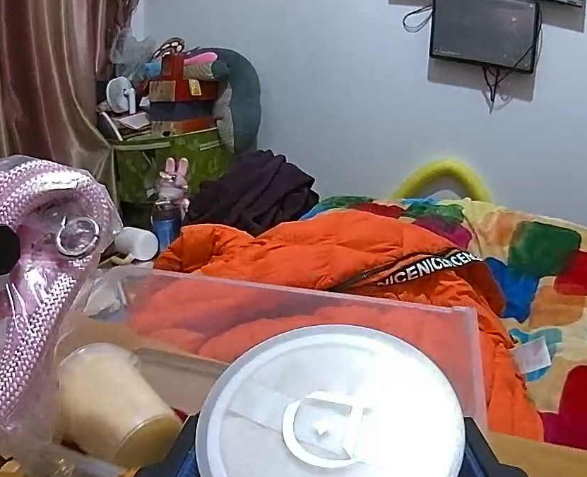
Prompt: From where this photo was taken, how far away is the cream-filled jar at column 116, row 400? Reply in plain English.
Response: Somewhere near 21 centimetres.

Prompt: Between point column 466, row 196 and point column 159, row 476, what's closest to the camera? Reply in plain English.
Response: Point column 159, row 476 is closer.

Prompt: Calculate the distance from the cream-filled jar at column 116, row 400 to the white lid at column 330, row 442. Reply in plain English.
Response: approx 16 centimetres

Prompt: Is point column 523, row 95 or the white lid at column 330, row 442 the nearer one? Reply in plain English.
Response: I'd say the white lid at column 330, row 442.

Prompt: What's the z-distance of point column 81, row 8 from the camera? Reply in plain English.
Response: 167 centimetres from the camera.

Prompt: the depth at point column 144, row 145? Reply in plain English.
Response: I'd estimate 177 centimetres.

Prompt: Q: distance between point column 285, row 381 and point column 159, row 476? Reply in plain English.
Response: 4 centimetres or so.

